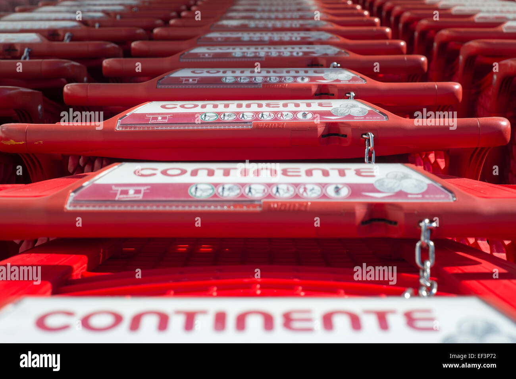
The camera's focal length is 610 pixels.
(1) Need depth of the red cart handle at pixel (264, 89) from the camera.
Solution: 936 mm
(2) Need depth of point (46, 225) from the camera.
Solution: 617 mm
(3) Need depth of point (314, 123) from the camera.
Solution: 771 mm
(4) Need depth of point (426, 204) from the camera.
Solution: 602 mm
